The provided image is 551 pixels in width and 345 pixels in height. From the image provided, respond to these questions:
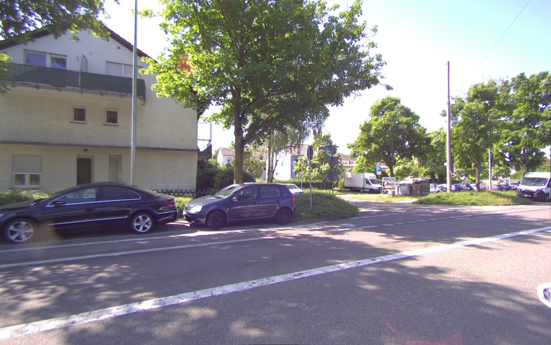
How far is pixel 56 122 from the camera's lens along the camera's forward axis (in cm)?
1559

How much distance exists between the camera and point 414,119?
26205 millimetres

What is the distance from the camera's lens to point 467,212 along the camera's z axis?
1313 centimetres

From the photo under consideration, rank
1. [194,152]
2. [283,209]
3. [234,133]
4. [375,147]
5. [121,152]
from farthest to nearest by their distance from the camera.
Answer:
1. [375,147]
2. [194,152]
3. [121,152]
4. [234,133]
5. [283,209]

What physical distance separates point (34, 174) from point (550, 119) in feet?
145

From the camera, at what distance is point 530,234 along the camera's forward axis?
25.1 feet

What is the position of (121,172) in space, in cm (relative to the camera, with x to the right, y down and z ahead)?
(-926, -13, 1678)

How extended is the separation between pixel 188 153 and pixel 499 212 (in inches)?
674

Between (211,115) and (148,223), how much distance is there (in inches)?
324

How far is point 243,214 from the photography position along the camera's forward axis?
985 cm

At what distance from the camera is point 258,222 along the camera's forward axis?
33.7ft

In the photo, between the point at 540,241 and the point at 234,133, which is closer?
the point at 540,241

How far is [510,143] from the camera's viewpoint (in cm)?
2840

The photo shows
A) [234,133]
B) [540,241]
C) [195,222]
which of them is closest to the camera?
[540,241]

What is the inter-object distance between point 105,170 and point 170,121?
15.2 ft

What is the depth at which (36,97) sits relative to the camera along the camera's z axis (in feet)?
50.1

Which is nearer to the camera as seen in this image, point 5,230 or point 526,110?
point 5,230

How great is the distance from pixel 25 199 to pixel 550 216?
1838cm

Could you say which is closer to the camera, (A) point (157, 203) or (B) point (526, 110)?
(A) point (157, 203)

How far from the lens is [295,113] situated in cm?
1146

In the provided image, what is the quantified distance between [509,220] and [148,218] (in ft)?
41.0

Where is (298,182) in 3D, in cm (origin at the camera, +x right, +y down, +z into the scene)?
(373, 130, 5080)

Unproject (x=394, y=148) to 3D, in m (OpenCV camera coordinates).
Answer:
(13.38, -2.83, 32.27)
